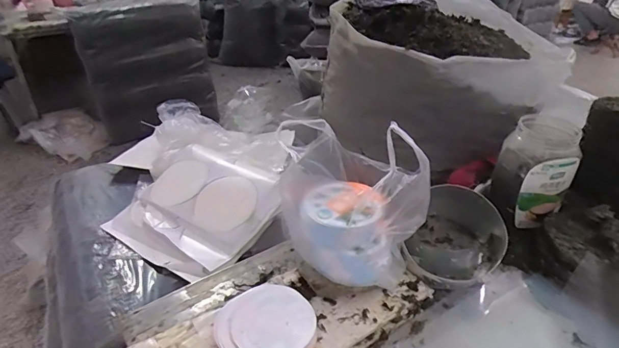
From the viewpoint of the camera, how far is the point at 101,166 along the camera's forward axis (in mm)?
1227

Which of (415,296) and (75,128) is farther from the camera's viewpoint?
(75,128)

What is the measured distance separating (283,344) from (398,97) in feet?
2.299

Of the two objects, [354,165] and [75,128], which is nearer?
[354,165]

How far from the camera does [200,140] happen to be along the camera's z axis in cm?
117.2

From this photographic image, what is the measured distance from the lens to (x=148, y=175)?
44.55 inches

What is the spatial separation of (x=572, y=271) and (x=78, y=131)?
106.14 inches

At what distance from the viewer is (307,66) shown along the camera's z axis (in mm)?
1813

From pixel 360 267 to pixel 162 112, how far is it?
39.47 inches

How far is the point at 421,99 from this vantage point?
97.9cm

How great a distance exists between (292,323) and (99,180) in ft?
2.845

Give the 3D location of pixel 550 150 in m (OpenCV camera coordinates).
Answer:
(0.462, -0.045, 0.762)

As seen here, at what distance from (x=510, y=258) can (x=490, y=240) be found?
73mm

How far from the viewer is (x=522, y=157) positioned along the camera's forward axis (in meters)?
0.779

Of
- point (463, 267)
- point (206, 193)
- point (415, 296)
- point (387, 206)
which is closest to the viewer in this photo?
point (387, 206)

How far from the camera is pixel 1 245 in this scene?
5.735 ft

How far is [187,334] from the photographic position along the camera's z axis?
23.02 inches

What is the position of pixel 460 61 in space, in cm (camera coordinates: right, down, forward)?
(35.0, -26.0, 92.6)

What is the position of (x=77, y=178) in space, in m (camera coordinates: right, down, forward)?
(-0.684, 0.013, 1.177)

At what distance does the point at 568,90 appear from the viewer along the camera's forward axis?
1234 mm

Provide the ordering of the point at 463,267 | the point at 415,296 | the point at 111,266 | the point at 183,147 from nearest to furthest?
the point at 415,296 → the point at 463,267 → the point at 111,266 → the point at 183,147

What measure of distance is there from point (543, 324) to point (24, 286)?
5.838ft

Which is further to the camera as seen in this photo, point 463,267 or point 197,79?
point 197,79
